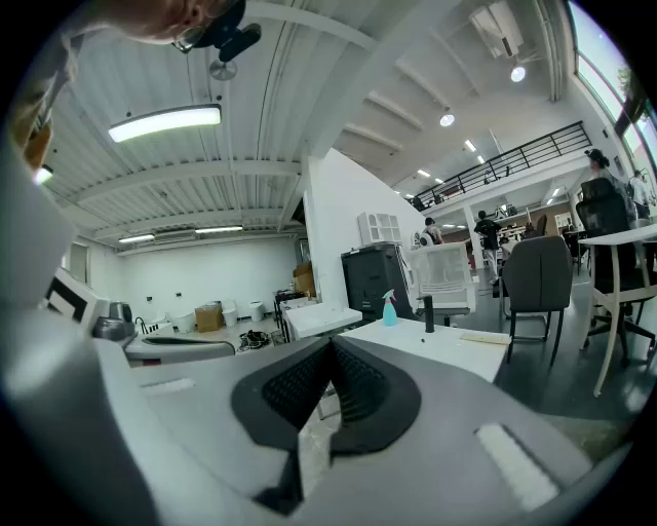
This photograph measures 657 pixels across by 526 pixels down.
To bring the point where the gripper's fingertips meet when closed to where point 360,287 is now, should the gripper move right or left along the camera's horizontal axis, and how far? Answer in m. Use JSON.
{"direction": "right", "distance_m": 0.334}

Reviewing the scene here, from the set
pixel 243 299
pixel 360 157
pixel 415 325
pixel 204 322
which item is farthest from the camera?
pixel 360 157

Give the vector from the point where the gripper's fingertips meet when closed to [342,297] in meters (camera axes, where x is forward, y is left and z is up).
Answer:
(1.628, -0.143, -0.369)

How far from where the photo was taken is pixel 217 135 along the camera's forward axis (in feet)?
4.206

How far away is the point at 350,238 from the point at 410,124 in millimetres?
5478

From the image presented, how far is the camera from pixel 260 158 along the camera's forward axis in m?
1.901

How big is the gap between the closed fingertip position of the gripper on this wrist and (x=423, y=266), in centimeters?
121.6

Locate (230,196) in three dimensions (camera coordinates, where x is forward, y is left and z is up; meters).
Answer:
(2.679, 2.011, 1.284)

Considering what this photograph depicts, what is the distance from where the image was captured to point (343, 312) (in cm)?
118.1

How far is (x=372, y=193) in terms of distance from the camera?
3379 millimetres

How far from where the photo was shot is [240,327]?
3740 millimetres

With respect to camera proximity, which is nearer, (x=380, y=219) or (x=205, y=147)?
(x=205, y=147)

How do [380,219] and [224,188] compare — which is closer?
[224,188]

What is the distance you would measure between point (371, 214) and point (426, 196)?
4.285 metres

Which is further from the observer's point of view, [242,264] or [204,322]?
[242,264]

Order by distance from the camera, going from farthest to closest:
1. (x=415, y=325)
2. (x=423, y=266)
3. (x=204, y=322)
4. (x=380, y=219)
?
(x=204, y=322)
(x=380, y=219)
(x=423, y=266)
(x=415, y=325)

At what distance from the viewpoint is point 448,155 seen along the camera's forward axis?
4.143 meters

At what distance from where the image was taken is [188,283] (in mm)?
3695

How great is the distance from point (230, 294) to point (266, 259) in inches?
62.15

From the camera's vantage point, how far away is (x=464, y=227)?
4651 mm

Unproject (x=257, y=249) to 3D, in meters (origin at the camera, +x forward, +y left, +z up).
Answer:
(4.706, 2.356, 0.365)

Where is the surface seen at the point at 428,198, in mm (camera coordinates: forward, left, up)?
(5332, -3905, 2455)

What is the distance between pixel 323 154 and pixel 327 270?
4.908 feet

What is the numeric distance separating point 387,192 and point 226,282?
5.273 m

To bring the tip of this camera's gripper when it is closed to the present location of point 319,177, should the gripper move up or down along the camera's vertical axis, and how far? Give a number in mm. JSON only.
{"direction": "up", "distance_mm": 1110}

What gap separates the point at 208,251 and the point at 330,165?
167.65 inches

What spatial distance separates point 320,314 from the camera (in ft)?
4.076
